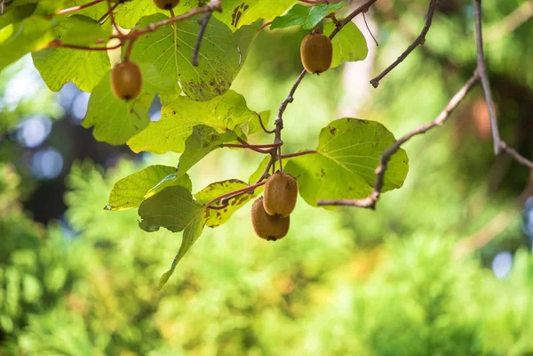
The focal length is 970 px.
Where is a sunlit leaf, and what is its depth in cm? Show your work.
Location: (190, 118)
Endpoints: (128, 143), (245, 103)
Size in pixels = sqrt((245 - 128)^2 + (143 - 103)^2) = 124 px
True size ≈ 17.2 cm
Depth = focal length * true size / size in pixels = 970 * 17.2 / 124 = 134.5 cm
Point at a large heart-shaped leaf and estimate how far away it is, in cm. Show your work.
Location: (347, 162)
Endpoints: (296, 178), (402, 149)
Size in pixels = sqrt((402 - 296)^2 + (178 - 149)^2) = 110 px
True size ≈ 15.9 cm
Depth = focal length * true size / size in pixels = 970 * 15.9 / 110 = 140.2 cm
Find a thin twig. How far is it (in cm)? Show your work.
Location: (398, 144)
Endpoints: (320, 205), (478, 75)
Size in pixels = sqrt((478 - 320)^2 + (205 - 75)^2) = 205 px
True size ≈ 22.6 cm
Depth = focal length * true size / size in pixels = 970 * 22.6 / 205 = 106.9 cm
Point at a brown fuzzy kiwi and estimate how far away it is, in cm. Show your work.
Location: (280, 194)
Endpoints: (277, 215), (283, 173)
Size in pixels = sqrt((283 - 277)^2 + (215 - 173)^2) = 42 px
True size ≈ 5.6 cm
Depth = focal length * true size / size in pixels = 970 * 5.6 / 42 = 129.3 cm
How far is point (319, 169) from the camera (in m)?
1.412
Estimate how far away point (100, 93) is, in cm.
111.9
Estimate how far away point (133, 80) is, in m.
1.073
